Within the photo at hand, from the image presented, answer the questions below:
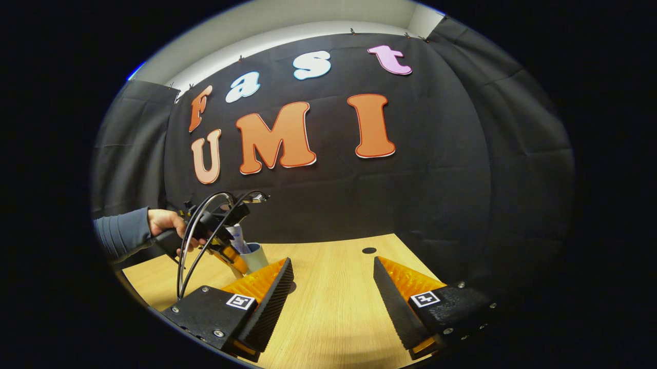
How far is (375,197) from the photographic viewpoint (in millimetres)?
631

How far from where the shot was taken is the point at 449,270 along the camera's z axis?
0.581 metres

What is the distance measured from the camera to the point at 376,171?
61.3 cm

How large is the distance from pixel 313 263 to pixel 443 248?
0.605m

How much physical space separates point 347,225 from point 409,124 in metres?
0.535

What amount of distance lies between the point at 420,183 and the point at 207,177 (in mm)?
1056

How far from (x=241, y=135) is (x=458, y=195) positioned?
1044mm

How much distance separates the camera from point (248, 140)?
659 mm

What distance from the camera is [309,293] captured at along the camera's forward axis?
323mm

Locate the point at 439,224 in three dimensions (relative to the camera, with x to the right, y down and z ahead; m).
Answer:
(0.486, 0.177, 0.600)

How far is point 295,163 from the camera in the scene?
0.649m

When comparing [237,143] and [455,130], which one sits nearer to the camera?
[455,130]

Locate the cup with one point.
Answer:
(257,256)

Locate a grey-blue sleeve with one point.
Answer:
(120,233)

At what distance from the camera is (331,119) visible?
59.9cm

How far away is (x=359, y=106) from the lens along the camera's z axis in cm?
57.4

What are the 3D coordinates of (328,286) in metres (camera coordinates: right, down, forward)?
(-0.003, 0.282, 0.350)

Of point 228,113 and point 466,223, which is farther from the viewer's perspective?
point 228,113

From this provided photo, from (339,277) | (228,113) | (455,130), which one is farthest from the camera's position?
(228,113)
